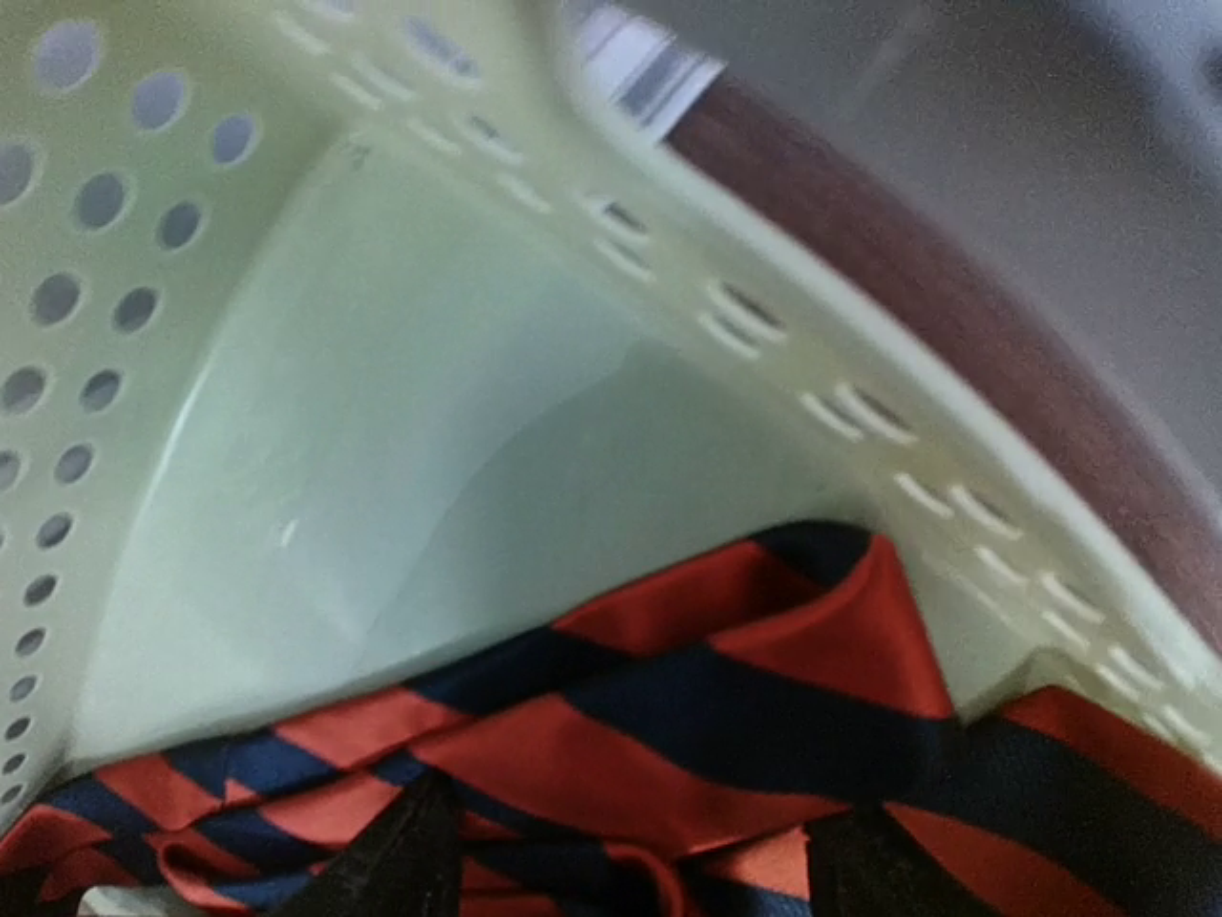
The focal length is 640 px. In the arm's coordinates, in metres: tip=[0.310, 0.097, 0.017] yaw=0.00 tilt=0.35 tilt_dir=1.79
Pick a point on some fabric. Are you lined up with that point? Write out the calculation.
Fabric: pixel (646, 755)
Spot straight below the gripper: (634, 811)
Error right in the image ~ 0.002 m
Error up in the image ~ 0.014 m
Image right, in the arm's axes = (cos(yaw), sin(yaw)) = (cos(0.00), sin(0.00)) = (1.000, 0.000)
Image up, in the arm's axes = (-sin(yaw), cos(yaw)) = (0.000, 1.000)
Move = error right * image right + error up * image up = 0.002 * (1.000, 0.000) + 0.014 * (0.000, 1.000) = (0.002, 0.014) m
Goal = tip + move = (0.310, 0.097) + (0.002, 0.014) = (0.312, 0.111) m
Distance to move = sqrt(0.002**2 + 0.014**2) = 0.014 m
Lined up (within 0.02 m)? 0.014 < 0.02, so yes
